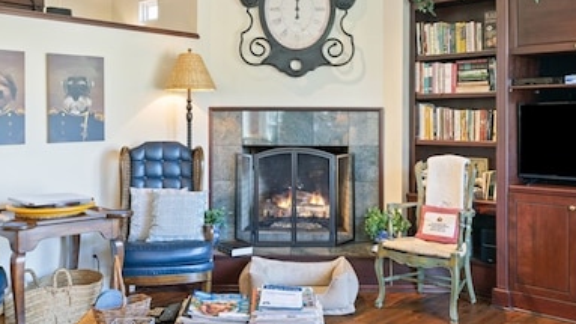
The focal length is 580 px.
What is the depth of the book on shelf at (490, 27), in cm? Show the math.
Edge pixels: (489, 10), (490, 48)
Physical size ≈ 28.8 cm
Size in pixels = √((490 - 489)² + (48 - 10)²) = 38 px
Distance = focal length · physical size / size in pixels = 580 · 28.8 / 38 = 439.6 cm
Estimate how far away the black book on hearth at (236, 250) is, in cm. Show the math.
Edge pixels: (214, 247), (253, 250)
Physical size ≈ 30.0 cm
Size in pixels = √((253 - 214)² + (250 - 247)²) = 39 px
Distance = focal length · physical size / size in pixels = 580 · 30.0 / 39 = 446.2 cm
